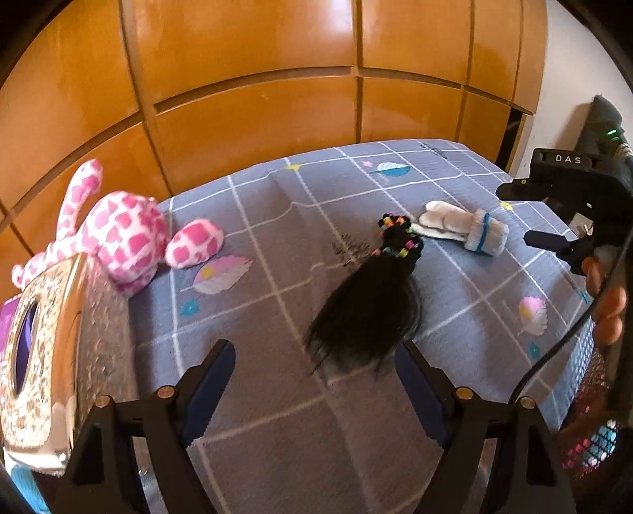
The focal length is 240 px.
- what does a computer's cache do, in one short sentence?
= It keeps frequently used data close by so it can be accessed faster.
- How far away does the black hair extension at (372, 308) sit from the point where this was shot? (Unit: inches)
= 7.2
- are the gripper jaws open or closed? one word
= Open
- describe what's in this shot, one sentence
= A gripper is held over a grey checked cloth with a bundle of black hair, a rolled white item with a blue band, a pink spotted plush toy and a shiny decorative box on it, in front of glossy orange-brown panels.
